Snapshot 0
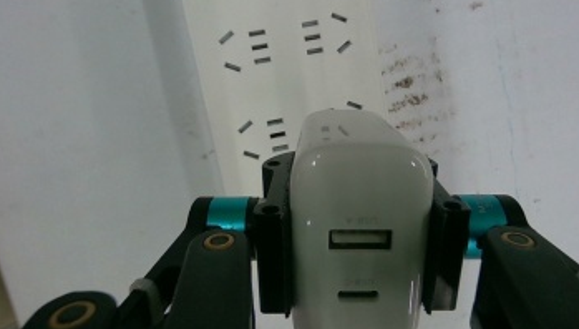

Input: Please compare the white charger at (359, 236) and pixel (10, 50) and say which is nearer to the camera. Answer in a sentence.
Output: The white charger at (359, 236) is closer to the camera.
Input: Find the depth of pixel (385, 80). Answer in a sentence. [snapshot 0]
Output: I'd estimate 0.201 m.
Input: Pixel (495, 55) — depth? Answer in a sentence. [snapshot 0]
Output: It's about 0.202 m away.
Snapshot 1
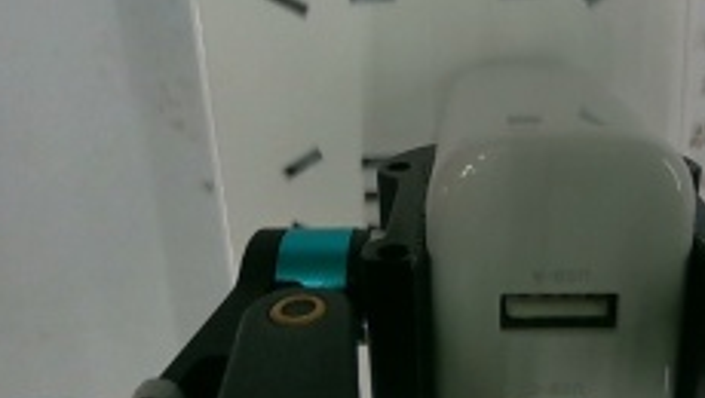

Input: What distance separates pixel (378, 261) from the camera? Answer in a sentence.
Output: Its depth is about 0.076 m.
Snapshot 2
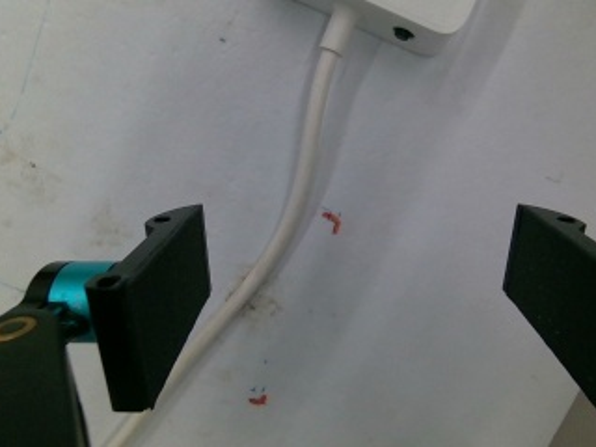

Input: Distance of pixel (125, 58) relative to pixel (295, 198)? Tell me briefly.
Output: Just about 0.097 m.
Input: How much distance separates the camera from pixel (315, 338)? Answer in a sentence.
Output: It's about 0.195 m away.
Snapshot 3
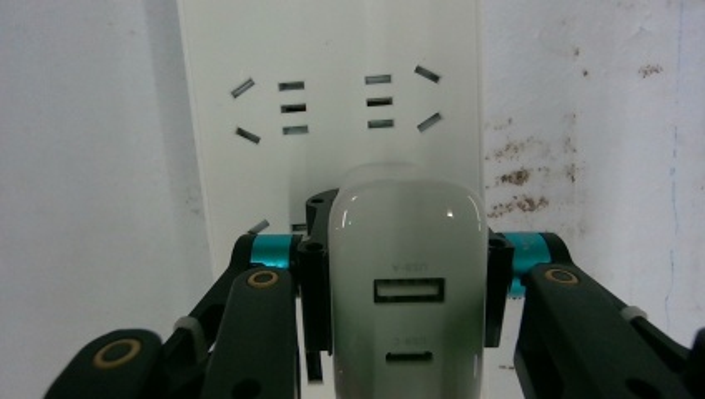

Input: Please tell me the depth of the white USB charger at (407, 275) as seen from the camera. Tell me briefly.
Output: Close to 0.072 m.
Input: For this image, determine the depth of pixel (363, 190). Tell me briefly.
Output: Around 0.070 m.
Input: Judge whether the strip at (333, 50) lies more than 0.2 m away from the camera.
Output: No.
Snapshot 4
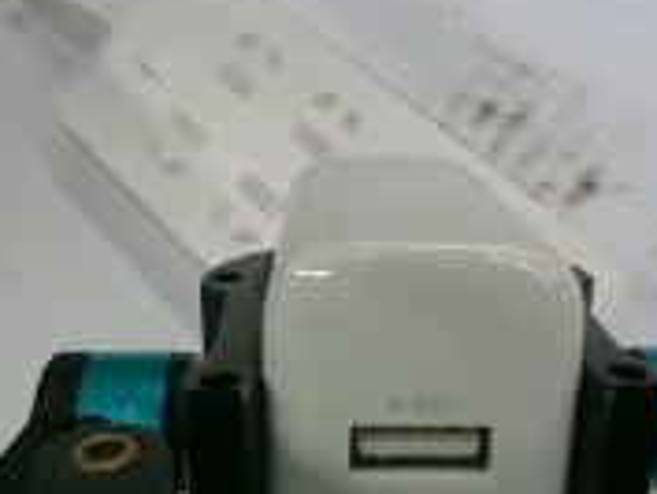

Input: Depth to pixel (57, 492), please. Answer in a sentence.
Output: Pixel (57, 492) sits about 0.065 m away.
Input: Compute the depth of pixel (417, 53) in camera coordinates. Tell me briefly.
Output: 0.310 m from the camera.
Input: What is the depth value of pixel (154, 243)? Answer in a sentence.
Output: I'd say 0.319 m.
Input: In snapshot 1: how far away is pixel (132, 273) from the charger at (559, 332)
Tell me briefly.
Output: ~0.115 m
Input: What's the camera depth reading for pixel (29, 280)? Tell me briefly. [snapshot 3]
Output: 0.145 m or so.
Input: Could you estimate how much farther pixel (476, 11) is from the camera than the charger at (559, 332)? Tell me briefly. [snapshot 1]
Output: About 0.033 m further away.
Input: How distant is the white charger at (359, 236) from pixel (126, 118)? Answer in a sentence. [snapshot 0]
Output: It's about 0.163 m.
